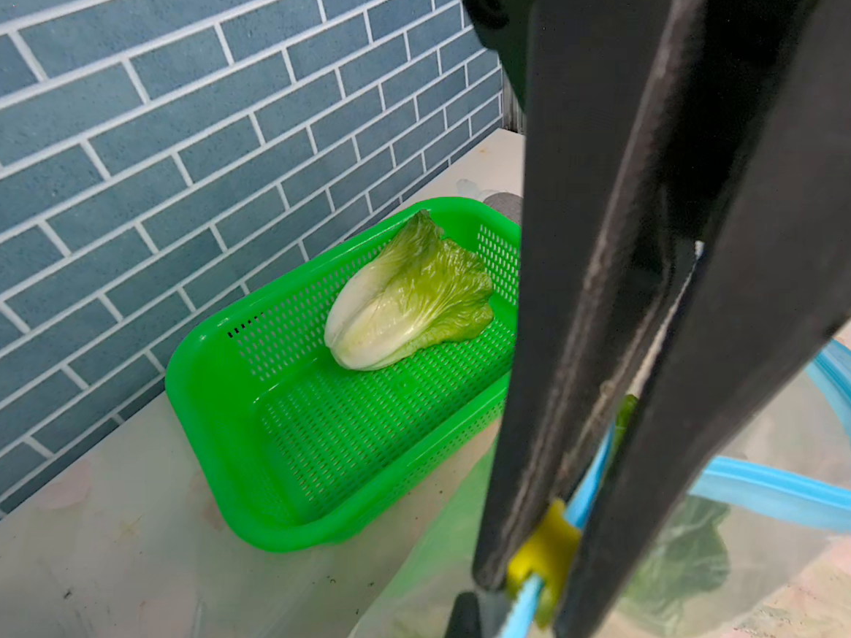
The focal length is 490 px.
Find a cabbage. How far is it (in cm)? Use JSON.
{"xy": [413, 301], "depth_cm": 50.5}
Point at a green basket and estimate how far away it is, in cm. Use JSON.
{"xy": [315, 441], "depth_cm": 49.8}
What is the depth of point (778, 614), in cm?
37.8
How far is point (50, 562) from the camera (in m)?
0.441
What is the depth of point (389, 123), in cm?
69.4
